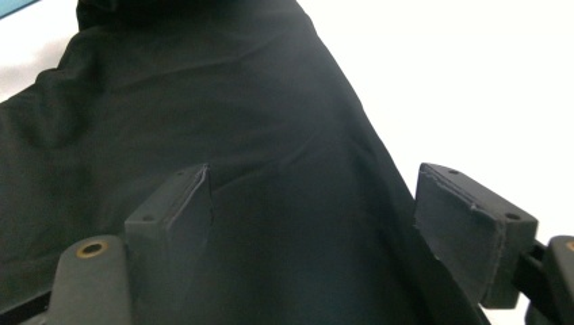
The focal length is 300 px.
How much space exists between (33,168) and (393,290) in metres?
0.21

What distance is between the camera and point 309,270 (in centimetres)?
10.9

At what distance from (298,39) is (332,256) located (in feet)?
0.53

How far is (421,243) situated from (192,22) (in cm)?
22.8

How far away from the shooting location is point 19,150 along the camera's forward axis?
0.597 feet

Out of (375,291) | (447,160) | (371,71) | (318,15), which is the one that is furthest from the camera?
(318,15)

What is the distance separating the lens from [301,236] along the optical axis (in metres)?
0.12

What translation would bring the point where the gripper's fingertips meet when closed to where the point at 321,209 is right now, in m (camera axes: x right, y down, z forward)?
(0.007, 0.014, 0.019)

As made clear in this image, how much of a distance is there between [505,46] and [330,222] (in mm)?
174

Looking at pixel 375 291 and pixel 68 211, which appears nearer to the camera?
pixel 375 291

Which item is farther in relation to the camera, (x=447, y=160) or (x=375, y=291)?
(x=447, y=160)

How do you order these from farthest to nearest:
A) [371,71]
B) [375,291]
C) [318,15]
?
[318,15] → [371,71] → [375,291]

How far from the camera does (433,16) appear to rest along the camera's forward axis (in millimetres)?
219

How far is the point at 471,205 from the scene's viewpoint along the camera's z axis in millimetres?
69

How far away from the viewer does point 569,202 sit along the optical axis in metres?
0.13

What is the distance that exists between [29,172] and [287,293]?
174 millimetres

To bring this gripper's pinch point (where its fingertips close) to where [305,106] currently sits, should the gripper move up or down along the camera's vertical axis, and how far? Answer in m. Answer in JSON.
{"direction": "up", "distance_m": 0.041}

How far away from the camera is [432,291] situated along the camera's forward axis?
0.310 ft

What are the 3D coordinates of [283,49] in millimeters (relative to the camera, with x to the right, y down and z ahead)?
(-2, -81, 210)

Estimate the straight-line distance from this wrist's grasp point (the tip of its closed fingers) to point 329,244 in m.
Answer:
0.03

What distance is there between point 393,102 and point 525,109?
70 mm

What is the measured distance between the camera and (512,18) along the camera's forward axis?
0.675ft

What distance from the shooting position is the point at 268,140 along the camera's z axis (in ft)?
0.55

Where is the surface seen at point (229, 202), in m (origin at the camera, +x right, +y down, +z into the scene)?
(-0.028, 0.020, 0.144)

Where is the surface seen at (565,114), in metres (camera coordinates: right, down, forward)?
(0.149, -0.025, 0.156)

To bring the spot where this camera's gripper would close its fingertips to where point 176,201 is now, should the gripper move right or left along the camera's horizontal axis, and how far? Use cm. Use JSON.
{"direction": "left", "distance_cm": 3.6}

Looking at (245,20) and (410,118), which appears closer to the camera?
(410,118)
